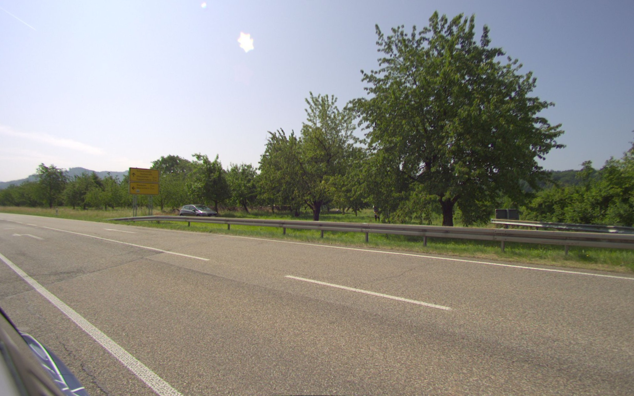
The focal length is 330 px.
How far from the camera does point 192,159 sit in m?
32.3

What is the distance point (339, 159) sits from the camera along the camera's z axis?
63.6 feet

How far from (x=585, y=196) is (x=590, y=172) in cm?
329

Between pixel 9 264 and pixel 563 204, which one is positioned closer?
pixel 9 264

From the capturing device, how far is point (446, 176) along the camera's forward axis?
13.5m

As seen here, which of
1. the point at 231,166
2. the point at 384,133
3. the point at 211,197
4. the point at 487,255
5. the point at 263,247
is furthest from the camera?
the point at 231,166

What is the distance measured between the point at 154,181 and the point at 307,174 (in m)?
15.6

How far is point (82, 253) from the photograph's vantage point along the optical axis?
33.4 ft

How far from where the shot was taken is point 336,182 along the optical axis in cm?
1862

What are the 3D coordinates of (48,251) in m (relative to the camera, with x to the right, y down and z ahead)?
(-8.76, 1.76, 10.95)

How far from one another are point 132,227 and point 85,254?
1392cm

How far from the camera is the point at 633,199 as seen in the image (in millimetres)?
34384

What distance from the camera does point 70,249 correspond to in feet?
37.0

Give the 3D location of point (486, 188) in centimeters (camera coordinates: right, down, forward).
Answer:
(708, -33, 1334)

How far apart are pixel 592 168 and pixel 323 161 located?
3674 centimetres

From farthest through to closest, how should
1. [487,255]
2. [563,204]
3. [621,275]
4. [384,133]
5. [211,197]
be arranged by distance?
[563,204] > [211,197] > [384,133] > [487,255] > [621,275]

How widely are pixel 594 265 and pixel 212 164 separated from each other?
33203 millimetres

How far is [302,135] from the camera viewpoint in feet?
75.6

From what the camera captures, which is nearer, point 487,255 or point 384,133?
point 487,255

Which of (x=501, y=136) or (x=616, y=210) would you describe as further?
(x=616, y=210)

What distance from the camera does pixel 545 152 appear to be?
1083 cm

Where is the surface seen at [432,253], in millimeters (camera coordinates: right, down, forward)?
(3281, 1509, 8989)

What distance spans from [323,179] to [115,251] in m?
12.3
